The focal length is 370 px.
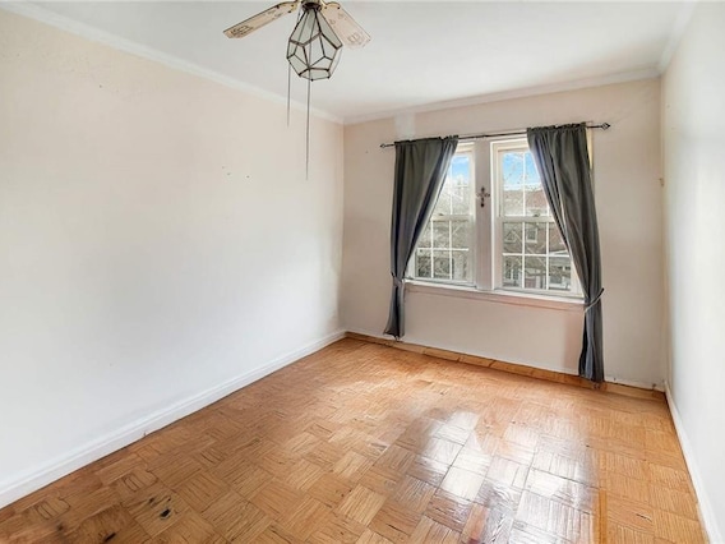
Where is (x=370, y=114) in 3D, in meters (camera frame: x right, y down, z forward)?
(0.09, -1.65, 3.84)

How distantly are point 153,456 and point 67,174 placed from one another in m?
1.66

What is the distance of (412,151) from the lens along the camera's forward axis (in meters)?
3.62

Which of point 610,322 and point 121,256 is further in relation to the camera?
point 610,322

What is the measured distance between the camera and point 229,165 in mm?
2844

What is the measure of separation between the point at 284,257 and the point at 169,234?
110 centimetres

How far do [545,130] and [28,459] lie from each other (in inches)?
158

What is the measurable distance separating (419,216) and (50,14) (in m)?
2.87

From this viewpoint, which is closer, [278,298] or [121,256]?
[121,256]

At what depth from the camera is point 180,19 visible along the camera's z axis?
6.61 ft

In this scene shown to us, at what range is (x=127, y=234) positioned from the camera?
2261 mm

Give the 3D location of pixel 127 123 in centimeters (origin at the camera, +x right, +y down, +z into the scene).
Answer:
(-142, -90, 223)

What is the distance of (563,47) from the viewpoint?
233 centimetres

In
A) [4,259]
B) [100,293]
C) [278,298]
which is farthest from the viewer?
[278,298]

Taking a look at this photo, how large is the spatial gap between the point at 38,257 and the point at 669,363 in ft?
13.1

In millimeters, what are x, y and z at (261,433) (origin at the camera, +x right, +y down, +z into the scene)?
(-651, 1039, 2364)

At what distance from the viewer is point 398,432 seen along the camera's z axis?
2.36 metres

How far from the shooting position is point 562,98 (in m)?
2.99

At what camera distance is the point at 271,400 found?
2796mm

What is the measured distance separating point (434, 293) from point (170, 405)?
2.48m

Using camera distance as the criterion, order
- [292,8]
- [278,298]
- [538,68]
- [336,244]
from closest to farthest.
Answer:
[292,8]
[538,68]
[278,298]
[336,244]

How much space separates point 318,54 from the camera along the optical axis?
5.29 ft

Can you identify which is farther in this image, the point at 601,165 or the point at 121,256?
the point at 601,165
